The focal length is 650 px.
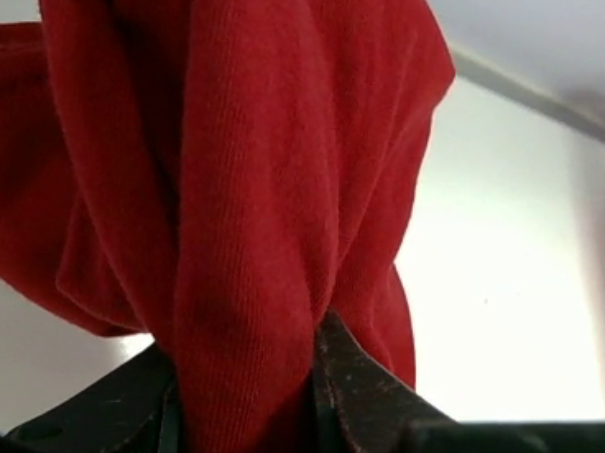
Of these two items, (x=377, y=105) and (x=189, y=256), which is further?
(x=377, y=105)

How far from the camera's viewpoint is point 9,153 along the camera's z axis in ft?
0.45

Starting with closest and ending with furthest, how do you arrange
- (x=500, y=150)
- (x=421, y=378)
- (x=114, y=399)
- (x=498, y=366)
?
1. (x=114, y=399)
2. (x=421, y=378)
3. (x=498, y=366)
4. (x=500, y=150)

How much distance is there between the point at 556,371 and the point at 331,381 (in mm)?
490

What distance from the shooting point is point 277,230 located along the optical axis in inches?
3.62

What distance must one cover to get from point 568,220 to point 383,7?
1.728 feet

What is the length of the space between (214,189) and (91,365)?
221mm

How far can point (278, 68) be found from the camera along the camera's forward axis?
0.305ft

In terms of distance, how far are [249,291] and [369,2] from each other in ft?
0.23

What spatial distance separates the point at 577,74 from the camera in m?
0.64

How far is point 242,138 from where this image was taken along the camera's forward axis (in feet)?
0.28

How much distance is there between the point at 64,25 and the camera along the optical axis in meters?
0.10

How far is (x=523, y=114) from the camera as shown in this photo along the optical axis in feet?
1.97

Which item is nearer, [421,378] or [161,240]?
[161,240]

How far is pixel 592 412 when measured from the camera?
54.8 cm

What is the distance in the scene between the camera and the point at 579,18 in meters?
0.55

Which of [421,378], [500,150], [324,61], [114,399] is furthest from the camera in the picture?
[500,150]

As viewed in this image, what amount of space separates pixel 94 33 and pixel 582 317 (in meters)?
0.57

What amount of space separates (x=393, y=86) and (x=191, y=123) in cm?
6.2

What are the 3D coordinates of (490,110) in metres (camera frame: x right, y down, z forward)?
(0.163, -0.100, 0.562)

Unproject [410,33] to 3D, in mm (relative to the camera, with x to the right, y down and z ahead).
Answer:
(24, -43, 146)

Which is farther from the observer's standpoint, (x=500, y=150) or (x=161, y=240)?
(x=500, y=150)

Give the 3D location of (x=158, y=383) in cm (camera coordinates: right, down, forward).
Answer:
(-2.1, 2.3, 9.1)
